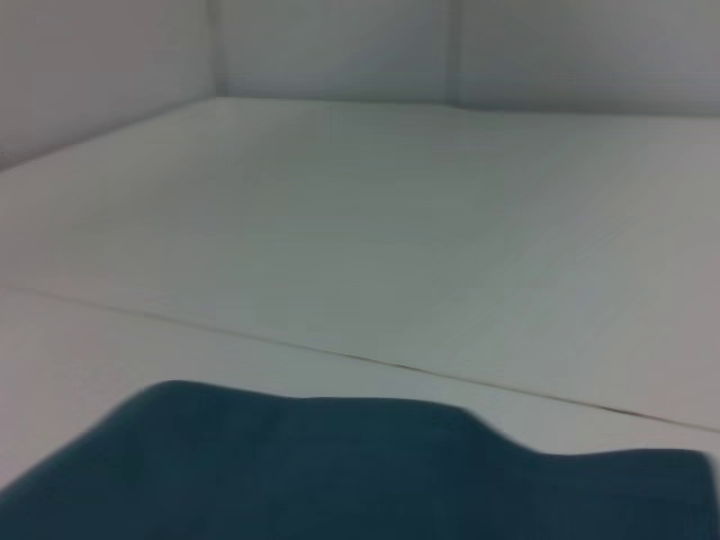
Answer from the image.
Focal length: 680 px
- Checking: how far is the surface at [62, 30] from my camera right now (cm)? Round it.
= 86
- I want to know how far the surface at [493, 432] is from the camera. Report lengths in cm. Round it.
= 31
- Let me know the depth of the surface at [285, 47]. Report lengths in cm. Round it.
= 102
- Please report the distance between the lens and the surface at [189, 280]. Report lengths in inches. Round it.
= 19
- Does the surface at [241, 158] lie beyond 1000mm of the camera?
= No.
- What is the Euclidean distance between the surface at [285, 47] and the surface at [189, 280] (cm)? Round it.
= 62
